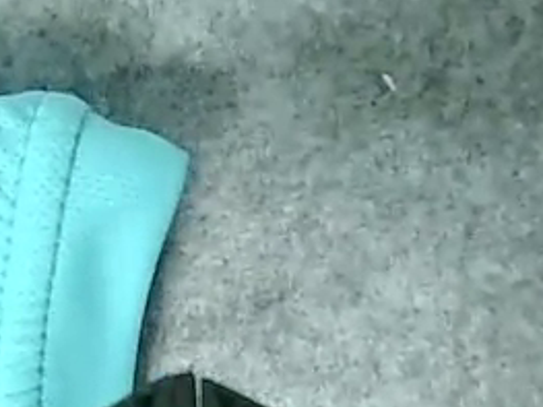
Query: Which is the more distant of point (201, 286) and point (7, 244)?
Result: Point (201, 286).
Query: Tell me if point (457, 379) is nearer to the camera than 280 millimetres.
Result: Yes.
Query: Determine whether point (533, 5) is located at a distance greater than 400 millimetres from the camera.
Result: No.
Query: Please compute the straight-line distance between point (457, 379) and point (201, 286). Measure in mm.
Result: 53 millimetres.
